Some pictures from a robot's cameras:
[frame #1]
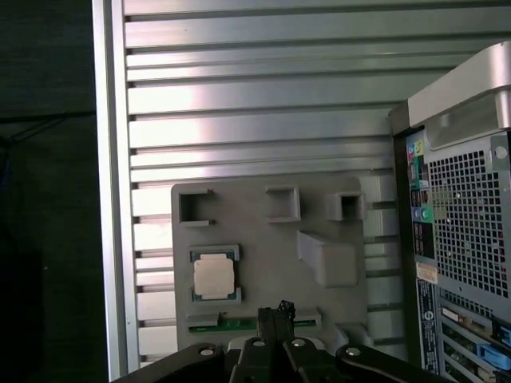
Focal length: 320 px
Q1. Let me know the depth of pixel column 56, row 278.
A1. Around 46.8 in

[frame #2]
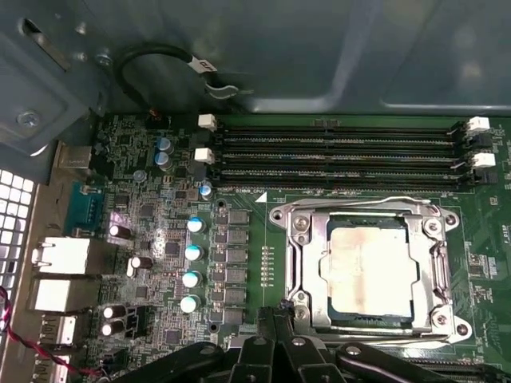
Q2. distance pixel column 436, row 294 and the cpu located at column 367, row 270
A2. Around 1.4 in

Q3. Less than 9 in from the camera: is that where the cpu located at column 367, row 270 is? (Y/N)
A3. Y

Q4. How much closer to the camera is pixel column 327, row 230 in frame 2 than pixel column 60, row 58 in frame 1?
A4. 41.3 in

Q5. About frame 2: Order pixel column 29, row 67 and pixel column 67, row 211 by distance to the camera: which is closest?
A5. Pixel column 29, row 67

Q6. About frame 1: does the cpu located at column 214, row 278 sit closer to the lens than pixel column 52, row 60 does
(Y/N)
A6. Y

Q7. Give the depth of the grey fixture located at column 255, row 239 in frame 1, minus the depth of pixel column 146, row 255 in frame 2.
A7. 7.2 in

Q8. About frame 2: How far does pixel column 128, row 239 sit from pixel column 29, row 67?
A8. Around 3.9 in

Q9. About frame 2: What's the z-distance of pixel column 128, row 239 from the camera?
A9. Around 7.1 in

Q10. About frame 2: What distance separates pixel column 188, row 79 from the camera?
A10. Around 6.6 in

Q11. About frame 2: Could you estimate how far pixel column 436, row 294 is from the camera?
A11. Around 6.3 in

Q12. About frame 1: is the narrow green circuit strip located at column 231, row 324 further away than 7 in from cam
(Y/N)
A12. Y

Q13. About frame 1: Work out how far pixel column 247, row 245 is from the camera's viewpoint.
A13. Around 14.2 in

